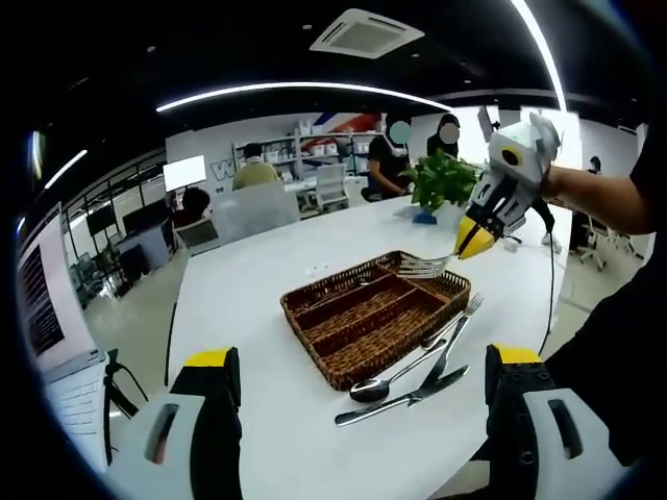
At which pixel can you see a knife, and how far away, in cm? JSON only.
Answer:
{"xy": [406, 398], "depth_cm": 26.8}

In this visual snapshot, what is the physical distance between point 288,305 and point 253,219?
856 mm

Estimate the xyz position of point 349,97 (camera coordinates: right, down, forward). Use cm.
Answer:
(-11.9, -399.5, 446.8)

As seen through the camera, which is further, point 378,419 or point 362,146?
point 362,146

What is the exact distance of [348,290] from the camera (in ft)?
1.77

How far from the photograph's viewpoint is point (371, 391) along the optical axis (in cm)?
26.6

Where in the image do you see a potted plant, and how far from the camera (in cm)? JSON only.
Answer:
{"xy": [439, 178], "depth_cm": 76.4}

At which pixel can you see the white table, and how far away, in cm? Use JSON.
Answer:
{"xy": [250, 281], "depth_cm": 63.1}

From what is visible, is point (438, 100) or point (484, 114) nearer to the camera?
point (484, 114)

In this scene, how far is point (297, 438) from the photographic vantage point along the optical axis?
0.22 meters

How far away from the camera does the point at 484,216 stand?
9.10 inches

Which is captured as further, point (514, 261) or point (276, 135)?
point (276, 135)

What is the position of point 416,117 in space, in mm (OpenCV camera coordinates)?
(1740, -3925, 5117)

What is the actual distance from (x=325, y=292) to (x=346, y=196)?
8.914 ft

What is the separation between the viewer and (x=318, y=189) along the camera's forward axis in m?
2.81

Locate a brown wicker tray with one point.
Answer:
[367, 313]

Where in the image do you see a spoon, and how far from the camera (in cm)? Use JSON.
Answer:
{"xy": [371, 392], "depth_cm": 26.6}

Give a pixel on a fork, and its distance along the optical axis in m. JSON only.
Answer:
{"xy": [470, 309], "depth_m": 0.423}

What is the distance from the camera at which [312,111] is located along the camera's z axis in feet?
15.01

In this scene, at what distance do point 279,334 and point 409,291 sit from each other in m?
0.29

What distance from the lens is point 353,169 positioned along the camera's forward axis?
4.05 metres

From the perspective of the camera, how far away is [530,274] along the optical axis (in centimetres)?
49.5

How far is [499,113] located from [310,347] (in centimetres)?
595.1
